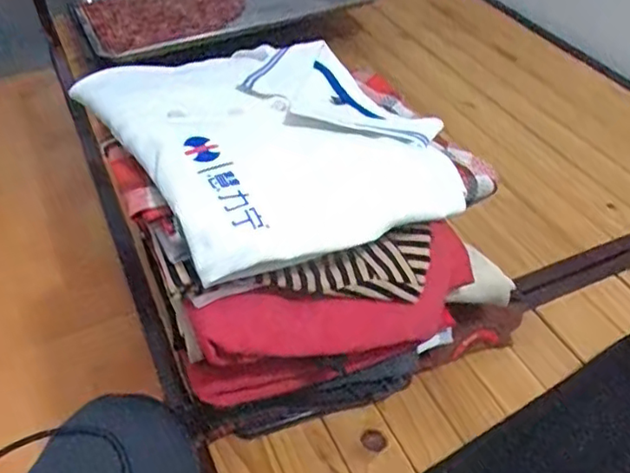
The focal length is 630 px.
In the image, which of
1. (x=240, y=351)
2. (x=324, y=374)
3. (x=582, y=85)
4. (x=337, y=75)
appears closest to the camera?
(x=240, y=351)

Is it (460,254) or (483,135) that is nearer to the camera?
(460,254)

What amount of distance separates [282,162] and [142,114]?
0.381 ft

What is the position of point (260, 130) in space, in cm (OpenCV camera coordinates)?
(-4.1, -8.0, 47.2)

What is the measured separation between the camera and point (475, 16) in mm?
1088

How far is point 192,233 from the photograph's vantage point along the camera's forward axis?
38.9cm

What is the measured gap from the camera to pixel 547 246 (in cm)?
72.1

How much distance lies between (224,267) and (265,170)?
83mm

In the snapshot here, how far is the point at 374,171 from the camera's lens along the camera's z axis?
0.449 metres

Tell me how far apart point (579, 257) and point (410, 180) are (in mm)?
334

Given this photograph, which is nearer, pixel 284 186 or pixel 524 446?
pixel 284 186

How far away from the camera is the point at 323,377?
484mm

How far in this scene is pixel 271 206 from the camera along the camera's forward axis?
0.402m

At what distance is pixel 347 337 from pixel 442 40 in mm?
717

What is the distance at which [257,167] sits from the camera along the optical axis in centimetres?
42.8

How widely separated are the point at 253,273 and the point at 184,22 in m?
0.823

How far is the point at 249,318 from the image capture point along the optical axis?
419mm

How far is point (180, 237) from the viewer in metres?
0.396

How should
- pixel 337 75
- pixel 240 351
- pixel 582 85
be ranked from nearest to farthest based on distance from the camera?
1. pixel 240 351
2. pixel 337 75
3. pixel 582 85

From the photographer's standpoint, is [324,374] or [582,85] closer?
[324,374]

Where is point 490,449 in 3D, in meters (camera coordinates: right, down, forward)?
(0.148, 0.179, 0.525)

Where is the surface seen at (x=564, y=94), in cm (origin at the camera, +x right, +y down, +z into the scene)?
(37.4, -21.3, 93.6)

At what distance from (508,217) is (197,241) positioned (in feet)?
1.512
